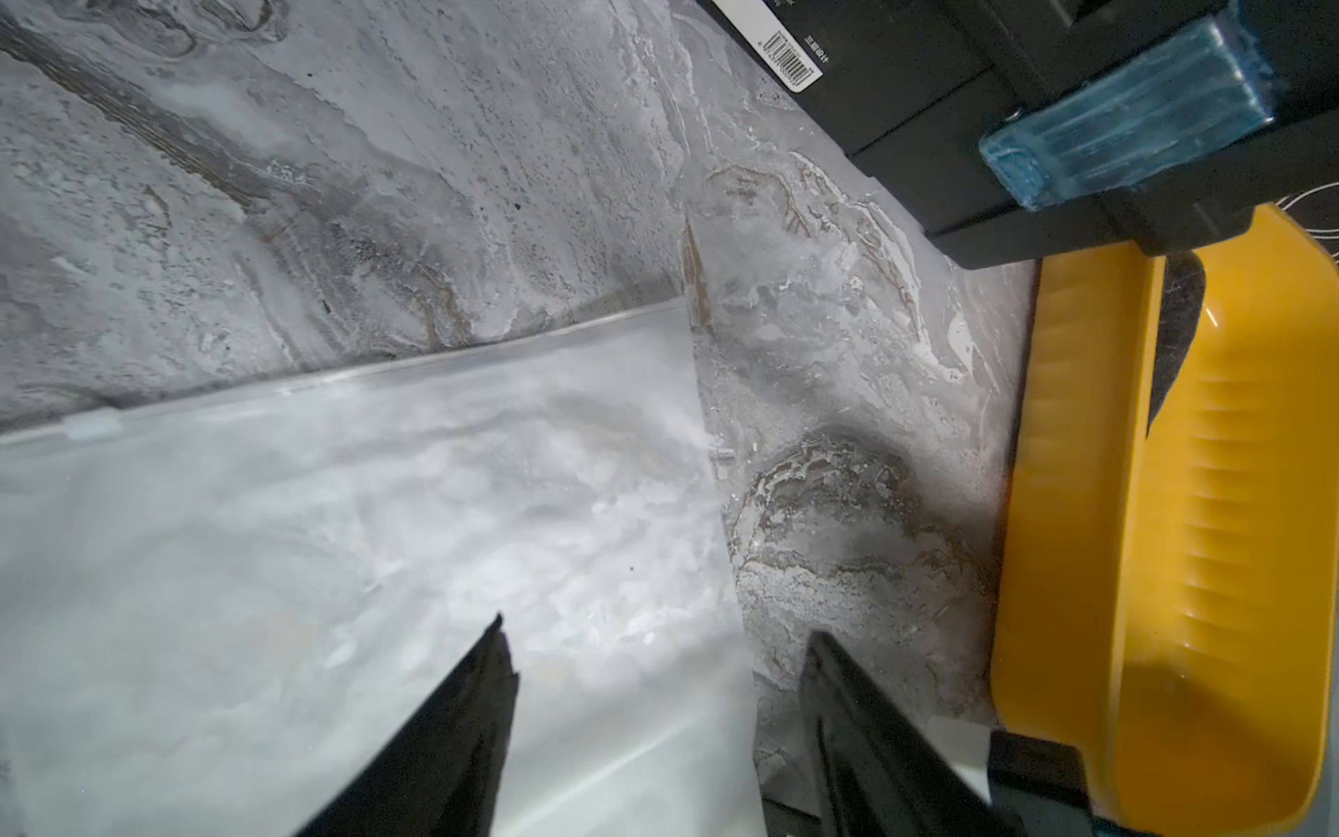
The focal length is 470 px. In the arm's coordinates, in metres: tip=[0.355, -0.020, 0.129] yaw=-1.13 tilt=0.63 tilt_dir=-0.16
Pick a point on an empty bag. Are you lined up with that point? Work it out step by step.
Empty bag: at (362, 544)
Going straight down, the gripper lands at: (558, 531)
Error right in the image ≈ -0.073 m
Error up in the image ≈ 0.001 m
Image right, in the arm's axes = (cos(yaw), sin(yaw)) = (cos(-1.13), sin(-1.13)) = (0.427, -0.904)
Image up, in the arm's axes = (-sin(yaw), cos(yaw)) = (0.904, 0.427)
Move = error right × image right + error up × image up = -0.073 × (0.427, -0.904) + 0.001 × (0.904, 0.427) = (-0.030, 0.066) m
Goal = tip + move = (0.355, -0.020) + (-0.030, 0.066) = (0.325, 0.046) m
Length of the move = √((-0.030)² + 0.066²) = 0.072 m
Lined up (within 0.02 m)? 0.072 ≥ 0.02, so no
